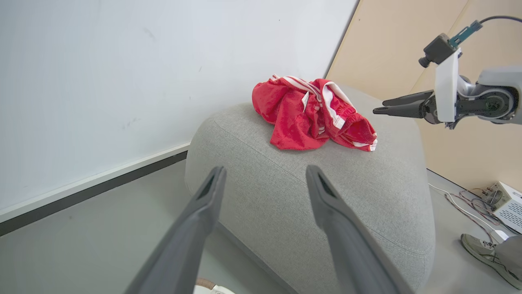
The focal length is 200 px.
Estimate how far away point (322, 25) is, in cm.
110.8
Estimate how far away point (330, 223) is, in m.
0.076
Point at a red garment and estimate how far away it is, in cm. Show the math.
Pixel: (308, 108)
Edges: (313, 149), (316, 79)
Apparent span = sqrt((316 - 313)**2 + (149 - 79)**2) = 70 px
Actual span ~ 13.5 cm
Depth = focal length * actual span / apparent span = 200 * 13.5 / 70 = 38.6 cm
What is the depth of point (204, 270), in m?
0.489
